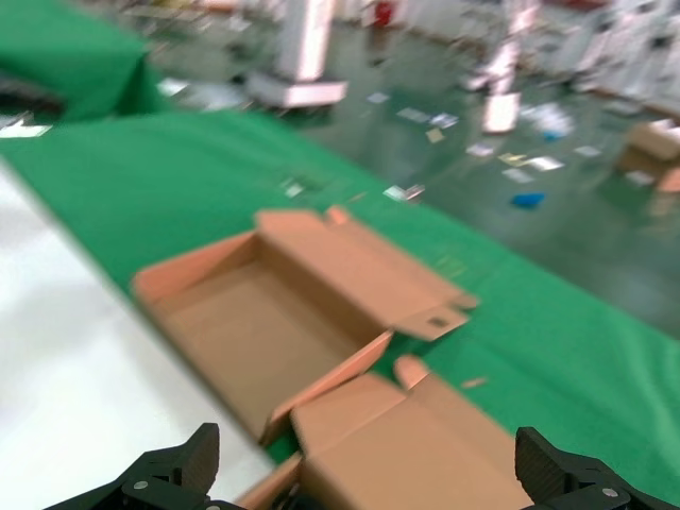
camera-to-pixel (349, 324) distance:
52 centimeters.
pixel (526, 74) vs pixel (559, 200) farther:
Pixel (526, 74).
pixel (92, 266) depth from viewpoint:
53 centimeters.
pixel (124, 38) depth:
145 centimeters.
